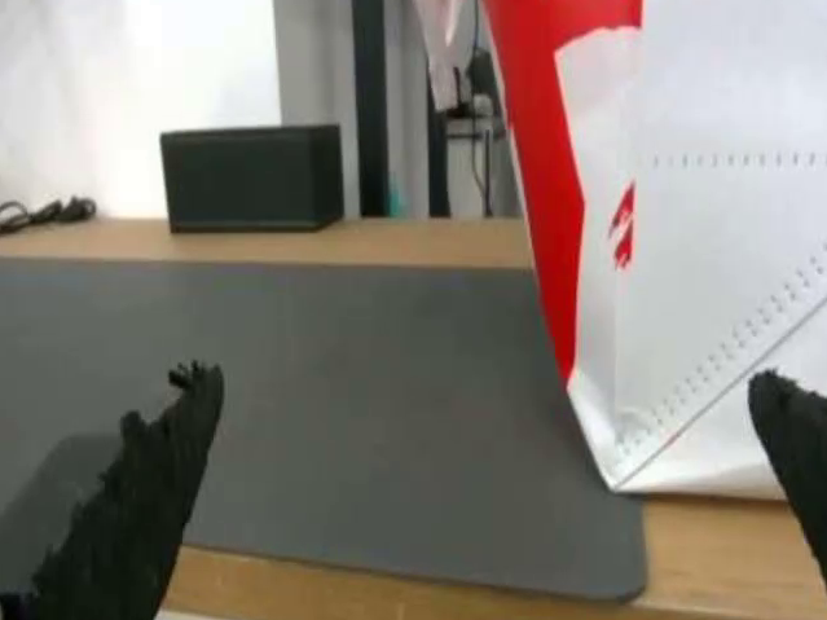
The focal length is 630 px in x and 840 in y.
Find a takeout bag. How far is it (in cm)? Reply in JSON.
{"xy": [782, 127], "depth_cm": 21.0}
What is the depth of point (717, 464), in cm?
23.8
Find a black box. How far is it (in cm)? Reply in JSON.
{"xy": [264, 176], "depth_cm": 77.5}
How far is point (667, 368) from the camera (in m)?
0.236
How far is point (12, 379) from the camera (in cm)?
41.4
